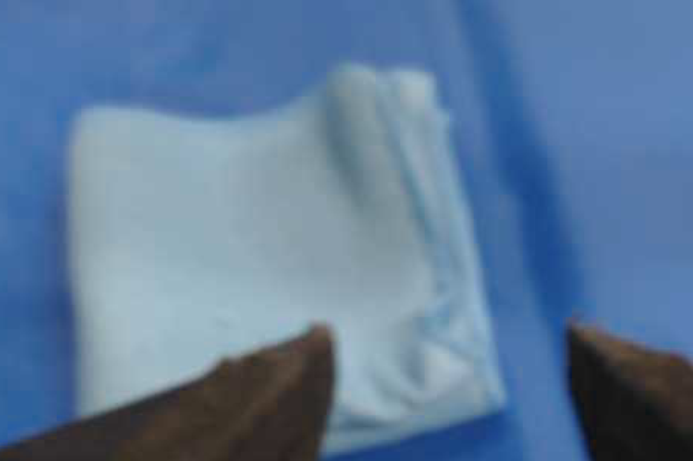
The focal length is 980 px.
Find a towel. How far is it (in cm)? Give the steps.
Pixel: (272, 255)
Endpoints: (74, 304), (473, 238)
Apparent span = √((473 - 74)² + (304 - 238)²) = 404 px
Real span ≈ 14.0 cm
Depth = focal length × real span / apparent span = 980 × 14.0 / 404 = 34.0 cm
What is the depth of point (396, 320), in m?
0.322
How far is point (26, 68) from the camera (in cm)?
42.1
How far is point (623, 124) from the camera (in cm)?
38.1
